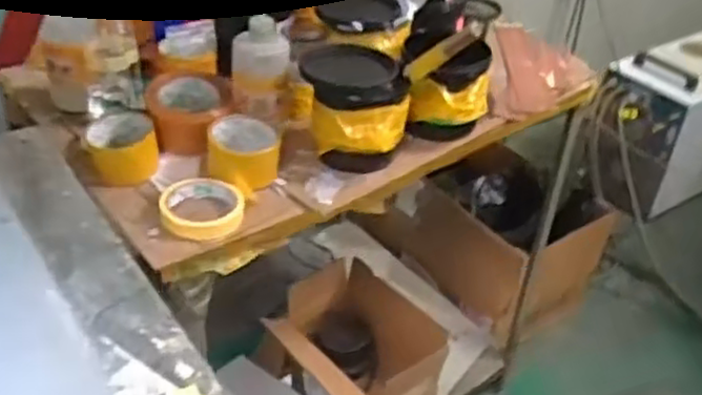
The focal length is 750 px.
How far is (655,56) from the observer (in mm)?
2226

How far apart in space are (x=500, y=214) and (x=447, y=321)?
18.02 inches

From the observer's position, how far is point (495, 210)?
2.04 metres

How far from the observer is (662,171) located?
2.14 meters

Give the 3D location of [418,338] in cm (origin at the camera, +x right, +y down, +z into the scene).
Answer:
(12.7, 26.6, 140.4)

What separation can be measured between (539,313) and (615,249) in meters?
0.45

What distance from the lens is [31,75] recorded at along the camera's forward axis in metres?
1.15

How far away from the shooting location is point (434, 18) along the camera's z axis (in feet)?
3.76

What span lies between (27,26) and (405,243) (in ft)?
4.16

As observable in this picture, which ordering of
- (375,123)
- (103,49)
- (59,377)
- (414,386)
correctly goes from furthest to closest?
(414,386) > (103,49) > (375,123) > (59,377)

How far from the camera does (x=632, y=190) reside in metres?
2.18

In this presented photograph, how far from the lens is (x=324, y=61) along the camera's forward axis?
3.107 ft

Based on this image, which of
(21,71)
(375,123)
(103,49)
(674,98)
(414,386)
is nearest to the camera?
(375,123)

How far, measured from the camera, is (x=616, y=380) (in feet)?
5.74

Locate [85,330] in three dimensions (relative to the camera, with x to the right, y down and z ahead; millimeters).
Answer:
(-247, 124, 696)

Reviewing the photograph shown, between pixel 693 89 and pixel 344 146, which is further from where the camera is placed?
pixel 693 89

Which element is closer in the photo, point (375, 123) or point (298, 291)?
point (375, 123)

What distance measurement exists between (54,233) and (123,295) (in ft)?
0.42

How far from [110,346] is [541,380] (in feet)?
4.43

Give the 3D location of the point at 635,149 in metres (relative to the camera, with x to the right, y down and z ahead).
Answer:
(0.814, -0.137, 2.138)

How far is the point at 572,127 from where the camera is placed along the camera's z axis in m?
1.30

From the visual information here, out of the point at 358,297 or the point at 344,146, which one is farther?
the point at 358,297

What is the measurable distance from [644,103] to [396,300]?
3.732 ft
